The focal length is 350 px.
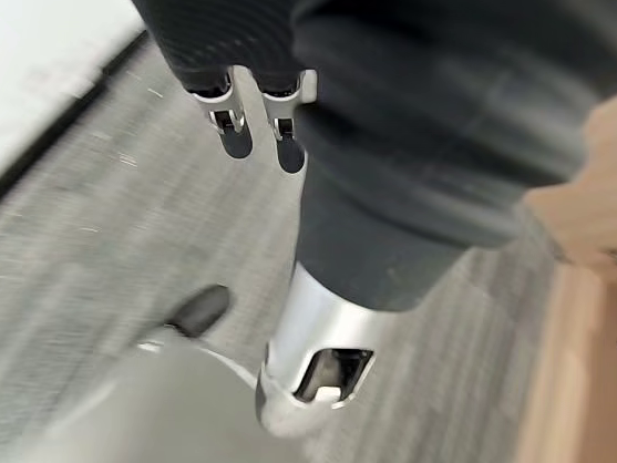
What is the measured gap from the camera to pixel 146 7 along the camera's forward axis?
7.5 cm

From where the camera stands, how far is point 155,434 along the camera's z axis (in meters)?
0.174

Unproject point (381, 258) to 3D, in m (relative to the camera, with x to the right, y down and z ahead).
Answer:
(0.013, 0.005, 0.063)

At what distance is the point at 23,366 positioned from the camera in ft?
1.413

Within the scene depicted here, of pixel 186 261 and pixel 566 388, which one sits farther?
pixel 566 388

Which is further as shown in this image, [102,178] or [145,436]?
[102,178]

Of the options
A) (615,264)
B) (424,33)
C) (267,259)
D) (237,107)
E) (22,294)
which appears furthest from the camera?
(615,264)

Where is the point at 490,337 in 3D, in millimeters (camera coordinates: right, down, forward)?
(417, 244, 779)

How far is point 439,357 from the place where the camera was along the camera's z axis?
710 mm

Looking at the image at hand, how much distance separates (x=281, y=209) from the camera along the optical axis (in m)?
0.624

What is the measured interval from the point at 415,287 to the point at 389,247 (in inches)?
0.51

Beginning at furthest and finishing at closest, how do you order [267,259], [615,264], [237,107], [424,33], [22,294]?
[615,264], [267,259], [22,294], [237,107], [424,33]

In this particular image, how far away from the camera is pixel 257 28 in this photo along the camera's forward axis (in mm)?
76

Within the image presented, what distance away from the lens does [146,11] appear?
0.077 m

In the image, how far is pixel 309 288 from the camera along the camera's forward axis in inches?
2.74

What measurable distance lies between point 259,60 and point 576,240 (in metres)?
0.991

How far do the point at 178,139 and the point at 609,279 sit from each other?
1019mm

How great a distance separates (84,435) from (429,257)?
191 millimetres

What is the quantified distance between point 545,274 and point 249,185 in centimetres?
80.5

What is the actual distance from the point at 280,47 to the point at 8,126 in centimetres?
51.3

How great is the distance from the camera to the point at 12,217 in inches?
18.12

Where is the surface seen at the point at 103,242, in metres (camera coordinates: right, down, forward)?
(-0.293, 0.016, 0.498)

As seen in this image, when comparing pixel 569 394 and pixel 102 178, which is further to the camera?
pixel 569 394
